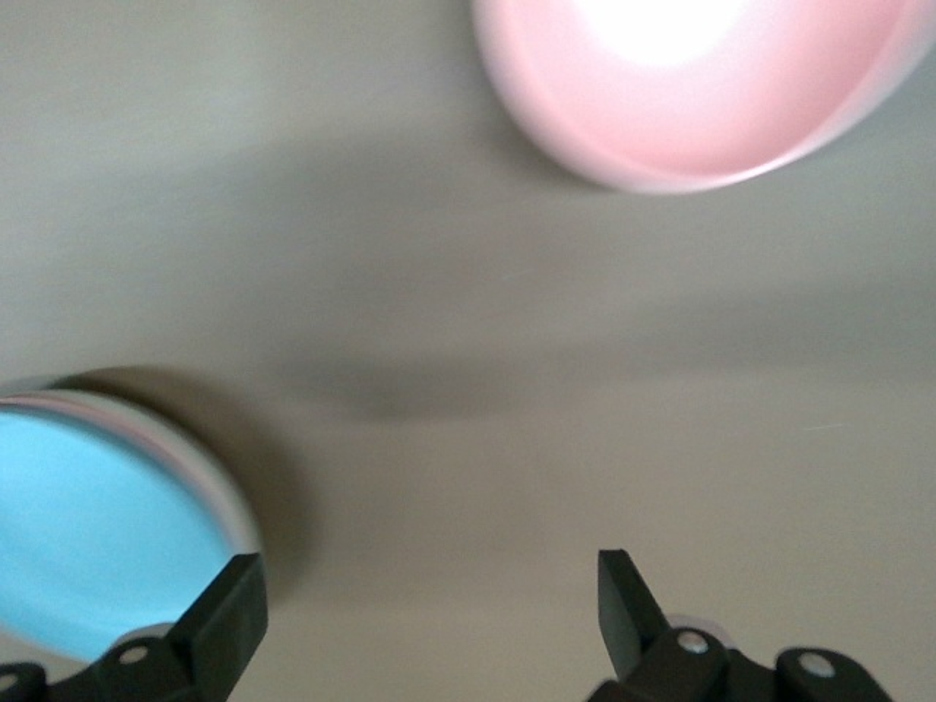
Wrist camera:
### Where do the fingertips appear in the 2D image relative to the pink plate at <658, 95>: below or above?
below

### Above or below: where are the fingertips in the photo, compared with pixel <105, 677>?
above

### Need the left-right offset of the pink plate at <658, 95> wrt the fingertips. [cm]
right: 8.7 cm

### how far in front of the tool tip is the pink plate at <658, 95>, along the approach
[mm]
approximately 79 mm

